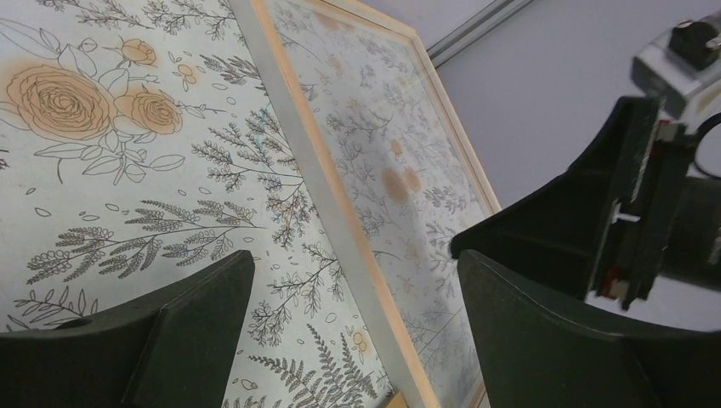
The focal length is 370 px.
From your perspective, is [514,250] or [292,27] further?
[292,27]

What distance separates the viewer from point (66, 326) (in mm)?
72

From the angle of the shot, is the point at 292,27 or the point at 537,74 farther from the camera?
the point at 537,74

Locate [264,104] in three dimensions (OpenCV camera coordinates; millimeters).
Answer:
(-72, -76, 270)

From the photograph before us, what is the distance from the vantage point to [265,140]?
0.841 feet

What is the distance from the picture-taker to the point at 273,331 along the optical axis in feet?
0.667

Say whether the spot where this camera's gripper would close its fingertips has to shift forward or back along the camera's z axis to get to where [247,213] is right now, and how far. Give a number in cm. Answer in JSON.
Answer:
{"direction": "forward", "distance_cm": 7.2}

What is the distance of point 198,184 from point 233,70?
0.327ft

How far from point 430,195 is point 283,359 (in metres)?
0.264

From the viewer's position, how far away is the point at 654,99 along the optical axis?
16.3cm

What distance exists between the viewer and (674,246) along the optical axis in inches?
7.11

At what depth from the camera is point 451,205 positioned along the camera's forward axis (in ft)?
1.458

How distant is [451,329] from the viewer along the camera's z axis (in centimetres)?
34.0

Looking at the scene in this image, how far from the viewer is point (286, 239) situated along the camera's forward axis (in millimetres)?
236

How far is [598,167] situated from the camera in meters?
0.179

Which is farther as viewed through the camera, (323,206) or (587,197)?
(323,206)

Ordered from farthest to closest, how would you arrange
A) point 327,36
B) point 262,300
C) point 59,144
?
point 327,36 → point 262,300 → point 59,144

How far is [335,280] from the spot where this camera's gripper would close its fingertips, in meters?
0.111

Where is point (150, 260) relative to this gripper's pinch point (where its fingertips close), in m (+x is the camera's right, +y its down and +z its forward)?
(-0.097, 0.006, 0.021)

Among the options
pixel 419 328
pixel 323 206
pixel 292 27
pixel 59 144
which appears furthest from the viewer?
pixel 292 27

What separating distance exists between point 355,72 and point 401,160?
0.351ft

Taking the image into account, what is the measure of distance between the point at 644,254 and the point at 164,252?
234 mm

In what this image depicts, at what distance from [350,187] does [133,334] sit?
245 millimetres

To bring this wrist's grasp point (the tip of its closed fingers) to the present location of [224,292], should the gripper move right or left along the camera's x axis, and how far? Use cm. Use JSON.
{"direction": "left", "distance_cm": 4.2}

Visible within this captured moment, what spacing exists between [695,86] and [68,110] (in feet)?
1.032

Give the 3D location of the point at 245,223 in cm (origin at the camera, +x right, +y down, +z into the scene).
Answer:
(-6.9, 0.9, 21.7)

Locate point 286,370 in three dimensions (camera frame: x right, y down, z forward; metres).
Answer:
(-0.042, 0.089, 0.201)
